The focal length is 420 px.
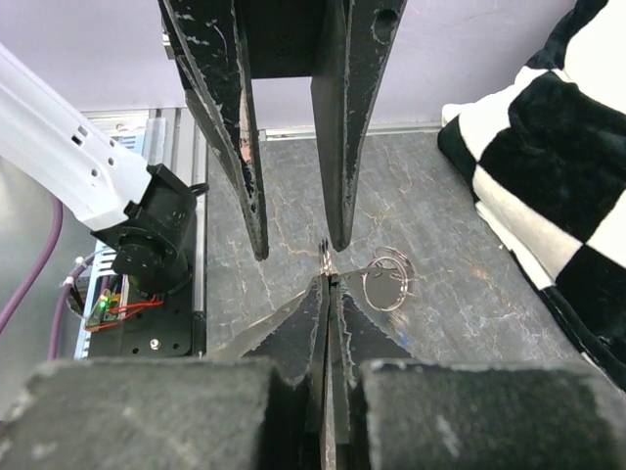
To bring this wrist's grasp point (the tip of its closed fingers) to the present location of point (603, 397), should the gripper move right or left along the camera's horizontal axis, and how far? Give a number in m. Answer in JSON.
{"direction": "right", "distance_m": 0.016}

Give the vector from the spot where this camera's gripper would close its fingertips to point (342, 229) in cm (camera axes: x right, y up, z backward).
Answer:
(0.5, 1.9, -0.9)

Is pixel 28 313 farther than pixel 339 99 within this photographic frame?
Yes

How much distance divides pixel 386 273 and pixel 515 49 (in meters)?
0.443

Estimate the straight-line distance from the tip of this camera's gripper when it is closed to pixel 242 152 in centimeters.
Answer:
5.4

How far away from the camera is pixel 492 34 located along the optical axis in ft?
2.082

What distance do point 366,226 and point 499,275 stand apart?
0.178 metres

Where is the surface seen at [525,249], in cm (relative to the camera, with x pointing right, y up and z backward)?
(26.7, -1.8, -51.5)

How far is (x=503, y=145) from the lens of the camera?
489mm

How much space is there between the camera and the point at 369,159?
63.1 centimetres

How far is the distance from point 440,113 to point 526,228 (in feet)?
0.980

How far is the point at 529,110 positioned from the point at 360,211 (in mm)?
236

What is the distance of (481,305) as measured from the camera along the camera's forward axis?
1.611 ft

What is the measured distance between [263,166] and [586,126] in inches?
15.86

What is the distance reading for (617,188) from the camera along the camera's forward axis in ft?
1.355

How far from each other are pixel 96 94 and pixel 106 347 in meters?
0.398

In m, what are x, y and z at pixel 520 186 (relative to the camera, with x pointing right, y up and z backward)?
(0.243, 0.056, -0.480)

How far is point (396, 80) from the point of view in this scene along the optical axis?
676mm

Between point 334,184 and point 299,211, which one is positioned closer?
point 334,184

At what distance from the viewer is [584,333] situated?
45.5 cm

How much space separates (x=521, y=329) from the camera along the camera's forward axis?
1.552 feet

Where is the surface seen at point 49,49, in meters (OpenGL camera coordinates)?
(-0.352, 0.248, -0.582)

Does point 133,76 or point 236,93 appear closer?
point 236,93

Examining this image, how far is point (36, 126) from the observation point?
1.030 ft

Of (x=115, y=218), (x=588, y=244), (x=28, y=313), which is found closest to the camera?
(x=115, y=218)

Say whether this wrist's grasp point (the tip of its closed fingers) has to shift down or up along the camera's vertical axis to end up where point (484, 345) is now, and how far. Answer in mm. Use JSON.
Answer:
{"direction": "down", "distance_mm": 106}

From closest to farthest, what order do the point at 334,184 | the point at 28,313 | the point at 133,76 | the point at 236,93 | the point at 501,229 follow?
the point at 236,93 < the point at 334,184 < the point at 28,313 < the point at 501,229 < the point at 133,76
